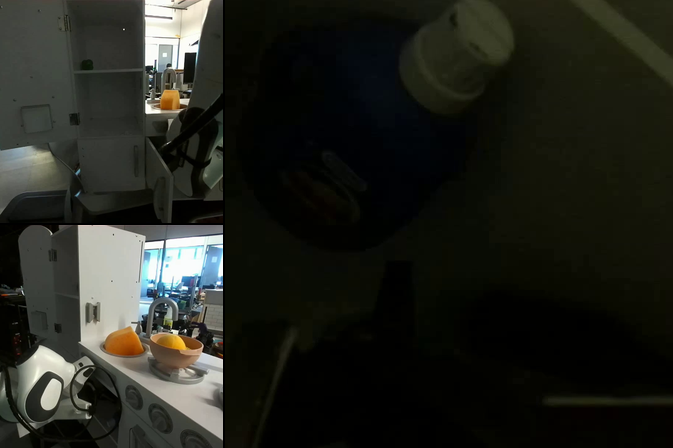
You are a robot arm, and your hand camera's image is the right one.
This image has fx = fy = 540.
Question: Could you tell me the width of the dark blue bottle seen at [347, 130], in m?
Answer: 0.078 metres

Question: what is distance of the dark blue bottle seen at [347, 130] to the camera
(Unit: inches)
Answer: 6.4 inches

